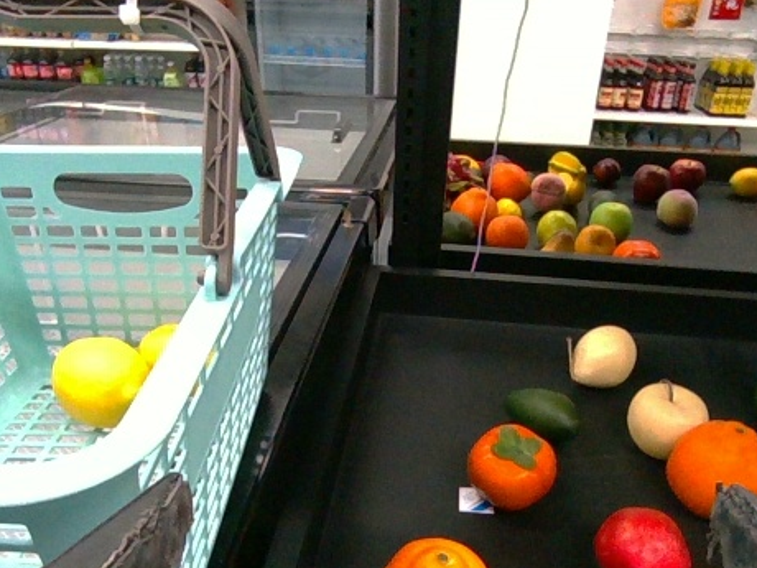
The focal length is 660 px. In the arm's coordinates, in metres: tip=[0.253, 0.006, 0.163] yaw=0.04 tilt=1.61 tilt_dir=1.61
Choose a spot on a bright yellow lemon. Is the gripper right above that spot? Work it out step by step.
Bright yellow lemon: at (99, 381)
Going straight down, the gripper lands: below the picture
Gap right in the picture ≈ -0.206 m
Gap up in the picture ≈ 0.322 m
Picture right, in the arm's axes = (cos(yaw), sin(yaw)) = (cos(0.04), sin(0.04)) = (0.999, 0.040)
Picture up, in the arm's axes = (-sin(yaw), cos(yaw)) = (-0.040, 0.999)
Move = gap right × picture right + gap up × picture up = -0.206 × (0.999, 0.040) + 0.322 × (-0.040, 0.999) = (-0.219, 0.313) m
Target = tip + move = (0.253, 0.006) + (-0.219, 0.313) = (0.034, 0.319) m
Length of the move = √((-0.219)² + 0.313²) = 0.382 m
Lined up (within 0.02 m)? 0.382 ≥ 0.02, so no
